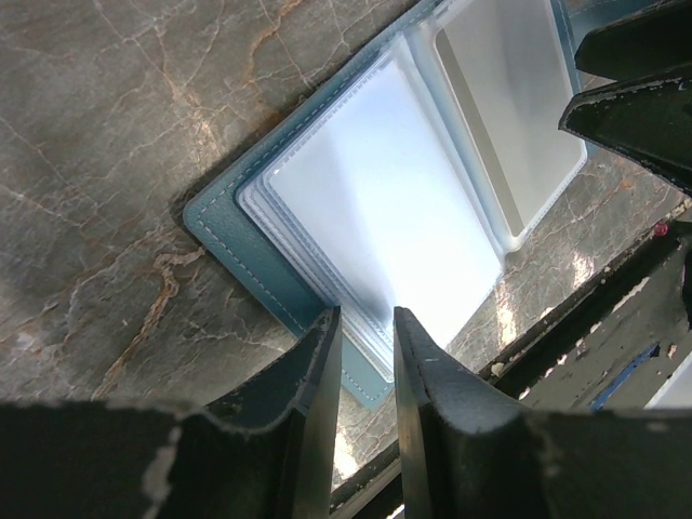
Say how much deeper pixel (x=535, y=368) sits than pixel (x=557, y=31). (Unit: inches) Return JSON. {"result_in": 3.0}
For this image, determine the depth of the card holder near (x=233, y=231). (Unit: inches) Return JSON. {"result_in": 5.0}
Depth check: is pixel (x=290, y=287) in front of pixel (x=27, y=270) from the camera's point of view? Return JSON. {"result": false}
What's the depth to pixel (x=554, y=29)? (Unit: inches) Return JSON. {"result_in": 6.6}
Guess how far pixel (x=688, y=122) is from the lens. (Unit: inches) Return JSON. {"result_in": 5.2}
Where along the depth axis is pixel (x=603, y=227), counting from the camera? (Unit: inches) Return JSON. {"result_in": 9.5}
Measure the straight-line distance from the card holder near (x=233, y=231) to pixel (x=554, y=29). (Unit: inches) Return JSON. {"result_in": 5.5}
